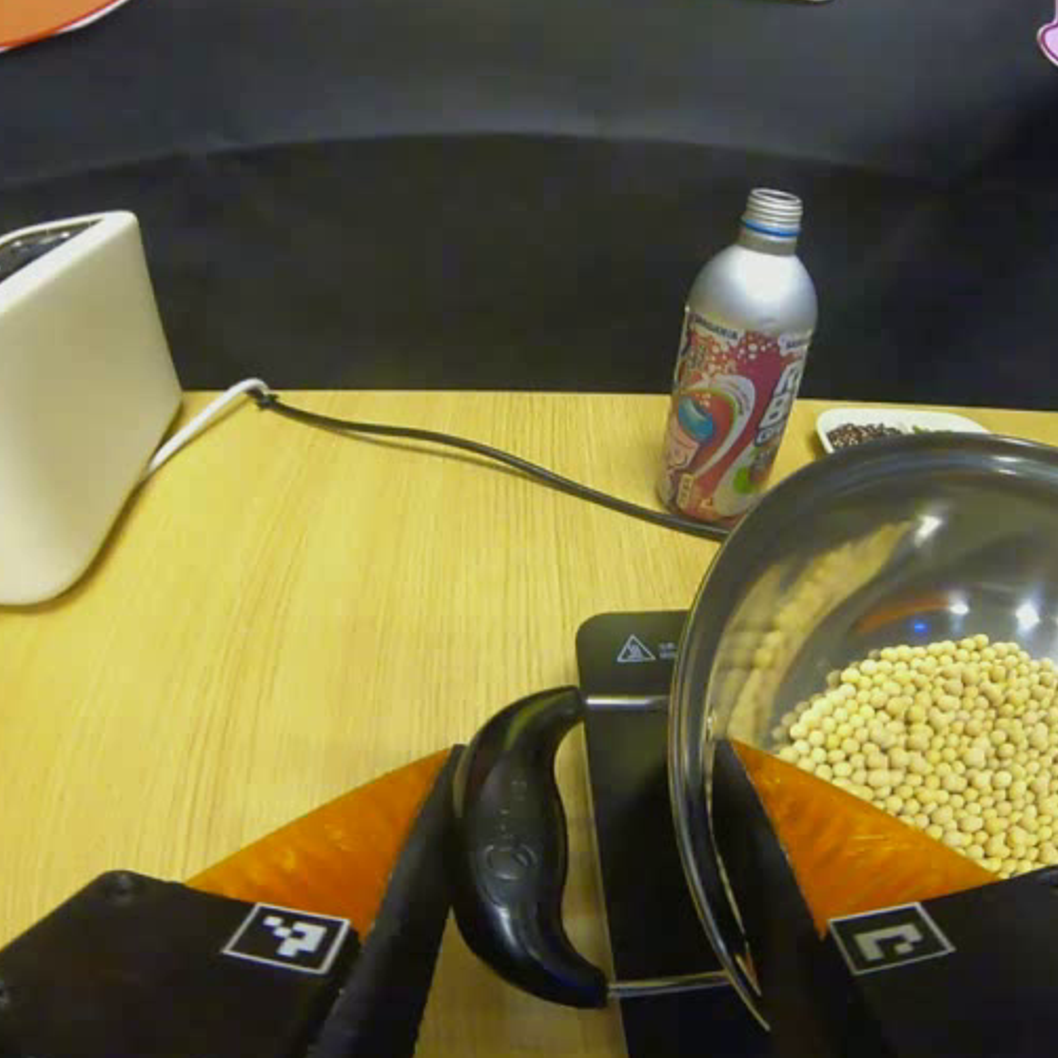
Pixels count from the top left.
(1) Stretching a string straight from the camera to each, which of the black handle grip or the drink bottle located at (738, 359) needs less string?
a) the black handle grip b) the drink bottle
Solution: a
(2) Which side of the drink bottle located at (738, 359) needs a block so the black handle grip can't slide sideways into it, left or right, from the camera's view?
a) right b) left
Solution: b
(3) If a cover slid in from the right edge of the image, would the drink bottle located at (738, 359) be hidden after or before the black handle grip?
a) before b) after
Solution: a
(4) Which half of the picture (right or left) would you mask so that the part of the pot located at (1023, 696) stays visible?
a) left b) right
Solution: a
